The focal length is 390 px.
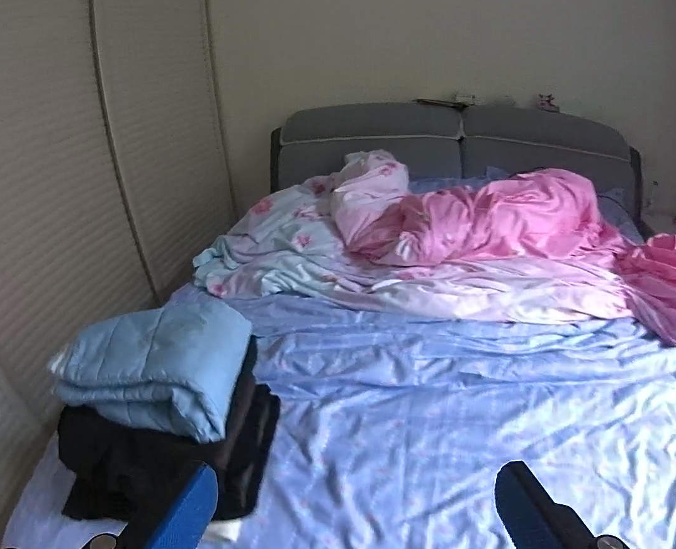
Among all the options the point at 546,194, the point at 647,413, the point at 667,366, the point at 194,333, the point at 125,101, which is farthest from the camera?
the point at 125,101

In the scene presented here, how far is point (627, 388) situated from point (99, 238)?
5.821ft

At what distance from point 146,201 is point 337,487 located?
1.59 m

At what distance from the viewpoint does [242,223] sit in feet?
4.43

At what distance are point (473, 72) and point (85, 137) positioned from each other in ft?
5.91

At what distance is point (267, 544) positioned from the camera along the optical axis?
429mm

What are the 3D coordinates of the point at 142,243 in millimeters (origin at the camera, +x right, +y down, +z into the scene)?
(-889, -173, 1630)

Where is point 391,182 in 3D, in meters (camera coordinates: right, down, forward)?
(0.165, -0.296, 1.218)

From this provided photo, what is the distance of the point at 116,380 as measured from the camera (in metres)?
0.39

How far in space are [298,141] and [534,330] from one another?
153.1cm

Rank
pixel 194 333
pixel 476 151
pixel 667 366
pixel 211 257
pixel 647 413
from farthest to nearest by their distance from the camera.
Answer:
pixel 476 151 > pixel 211 257 > pixel 667 366 > pixel 647 413 > pixel 194 333

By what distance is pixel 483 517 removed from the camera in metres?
0.42

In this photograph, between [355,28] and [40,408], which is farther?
[355,28]

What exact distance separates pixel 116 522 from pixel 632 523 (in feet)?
2.68

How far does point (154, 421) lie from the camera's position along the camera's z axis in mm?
419

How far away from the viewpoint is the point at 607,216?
1.31m

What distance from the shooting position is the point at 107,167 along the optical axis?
4.585 feet

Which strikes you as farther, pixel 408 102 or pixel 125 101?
pixel 408 102

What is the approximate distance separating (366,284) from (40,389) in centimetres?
120.0

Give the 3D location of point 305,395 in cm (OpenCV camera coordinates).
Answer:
(-5.8, 21.0, 66.1)

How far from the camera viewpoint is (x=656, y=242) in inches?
32.62

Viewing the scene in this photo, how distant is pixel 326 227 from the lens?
1141mm

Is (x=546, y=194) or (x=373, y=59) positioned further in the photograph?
(x=373, y=59)
